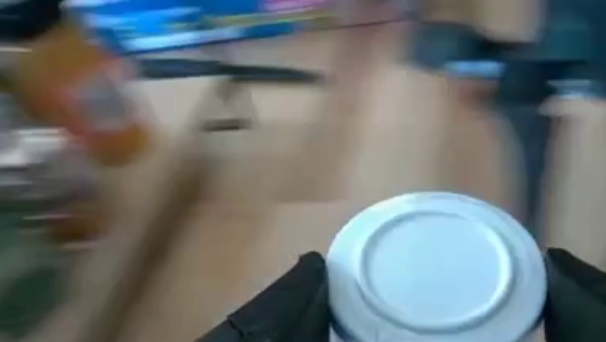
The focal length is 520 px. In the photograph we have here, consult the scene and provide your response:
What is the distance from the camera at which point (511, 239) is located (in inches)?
3.59

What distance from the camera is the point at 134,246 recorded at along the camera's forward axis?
0.318 meters

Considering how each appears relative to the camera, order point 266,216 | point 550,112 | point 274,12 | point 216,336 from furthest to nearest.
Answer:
point 274,12 → point 266,216 → point 550,112 → point 216,336

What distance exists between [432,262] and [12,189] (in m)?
0.236

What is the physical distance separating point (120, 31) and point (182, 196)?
0.248 m

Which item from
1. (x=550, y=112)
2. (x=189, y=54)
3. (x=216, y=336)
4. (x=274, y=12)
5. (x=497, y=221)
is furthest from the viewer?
(x=189, y=54)

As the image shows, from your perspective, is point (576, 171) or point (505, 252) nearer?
point (505, 252)

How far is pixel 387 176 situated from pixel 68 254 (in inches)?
7.40

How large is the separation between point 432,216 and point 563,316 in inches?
1.15

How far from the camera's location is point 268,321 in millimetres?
74

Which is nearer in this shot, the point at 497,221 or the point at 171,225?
the point at 497,221

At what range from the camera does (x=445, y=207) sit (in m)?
0.098

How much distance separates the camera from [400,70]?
1.405ft

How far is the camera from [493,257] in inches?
3.51

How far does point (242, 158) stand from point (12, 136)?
151 millimetres

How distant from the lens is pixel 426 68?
0.217 metres

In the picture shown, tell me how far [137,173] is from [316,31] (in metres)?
0.248

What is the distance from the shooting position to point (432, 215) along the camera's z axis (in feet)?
0.321

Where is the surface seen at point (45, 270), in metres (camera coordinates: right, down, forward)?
(-0.120, 0.047, 0.266)

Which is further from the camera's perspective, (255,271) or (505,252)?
(255,271)

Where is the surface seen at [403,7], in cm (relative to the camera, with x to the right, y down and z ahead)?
(9.3, -15.0, 47.3)

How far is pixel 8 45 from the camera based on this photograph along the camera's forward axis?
0.295 metres

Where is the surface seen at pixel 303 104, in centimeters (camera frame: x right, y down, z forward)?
(0.2, -5.4, 42.9)
